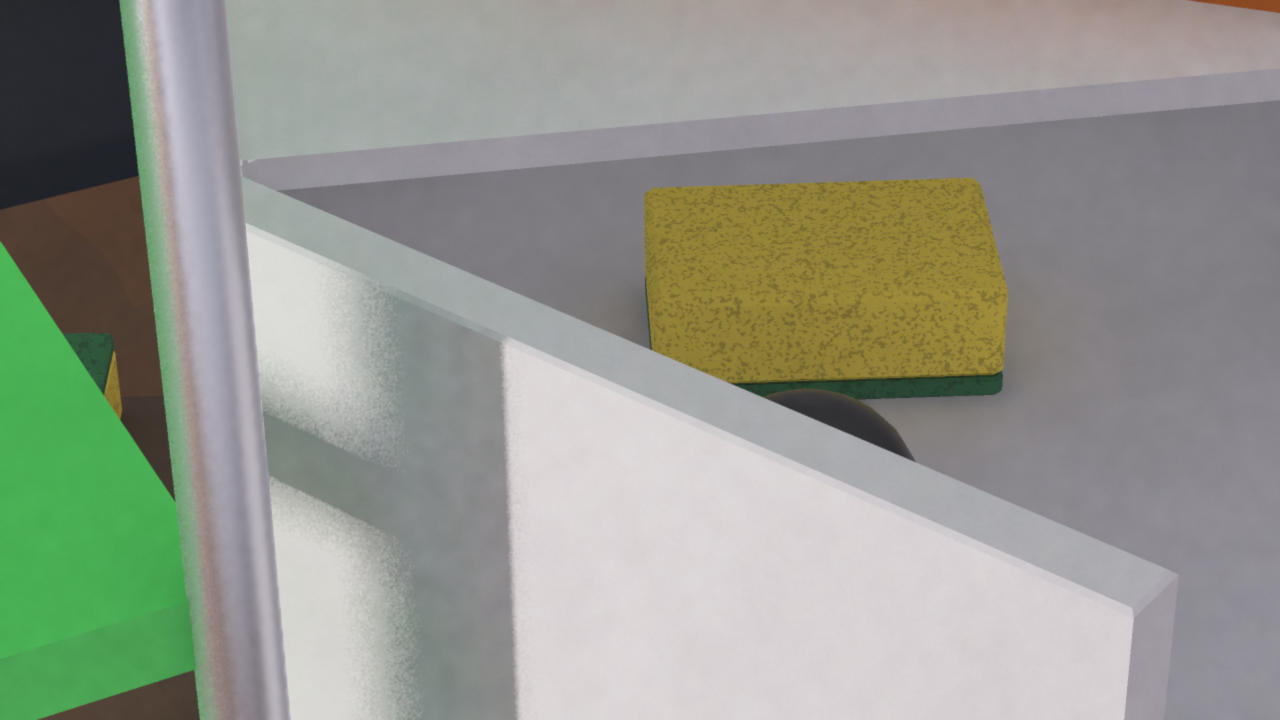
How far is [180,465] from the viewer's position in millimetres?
565

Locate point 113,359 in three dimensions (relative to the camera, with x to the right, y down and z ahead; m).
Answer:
(-0.194, 0.000, 1.198)

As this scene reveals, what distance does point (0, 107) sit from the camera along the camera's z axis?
1478 mm

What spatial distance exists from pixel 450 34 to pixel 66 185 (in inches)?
34.32

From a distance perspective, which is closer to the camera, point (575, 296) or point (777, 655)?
point (777, 655)

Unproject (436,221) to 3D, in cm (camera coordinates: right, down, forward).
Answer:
(-6.0, -4.1, 96.3)

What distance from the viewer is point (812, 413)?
779mm

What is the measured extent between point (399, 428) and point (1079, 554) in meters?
0.14

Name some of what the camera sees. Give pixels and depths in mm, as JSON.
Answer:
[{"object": "sponge", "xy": [829, 286], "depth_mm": 868}]

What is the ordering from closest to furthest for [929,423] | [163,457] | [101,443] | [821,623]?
[821,623], [101,443], [929,423], [163,457]

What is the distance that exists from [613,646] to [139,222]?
0.77 m

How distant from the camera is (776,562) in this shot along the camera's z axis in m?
0.56

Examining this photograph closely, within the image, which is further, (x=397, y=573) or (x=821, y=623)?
(x=397, y=573)

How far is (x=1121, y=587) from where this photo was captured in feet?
1.70

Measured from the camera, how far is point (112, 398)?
1.19m

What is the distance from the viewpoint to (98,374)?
3.858 feet

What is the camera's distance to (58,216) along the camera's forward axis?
1.33m

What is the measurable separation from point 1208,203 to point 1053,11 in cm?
30.1
